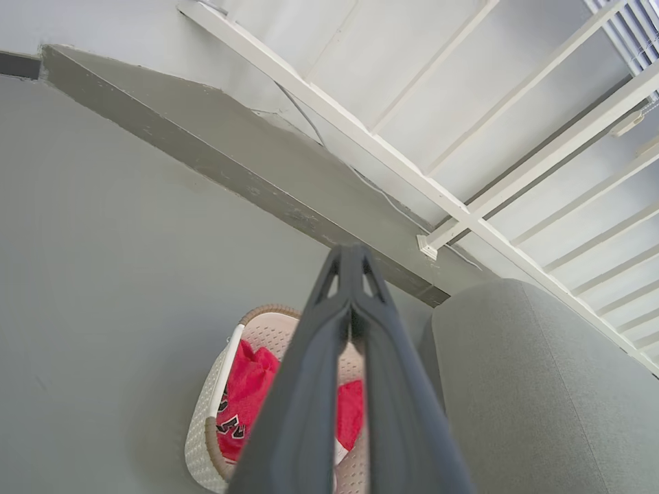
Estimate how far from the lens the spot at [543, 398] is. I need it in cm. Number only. 50.7
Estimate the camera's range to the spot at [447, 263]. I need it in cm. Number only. 109.7
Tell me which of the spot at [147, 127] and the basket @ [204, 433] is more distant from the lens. spot at [147, 127]
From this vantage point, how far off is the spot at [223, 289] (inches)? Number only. 23.8
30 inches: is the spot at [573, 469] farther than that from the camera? No
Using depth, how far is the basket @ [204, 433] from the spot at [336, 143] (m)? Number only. 0.875
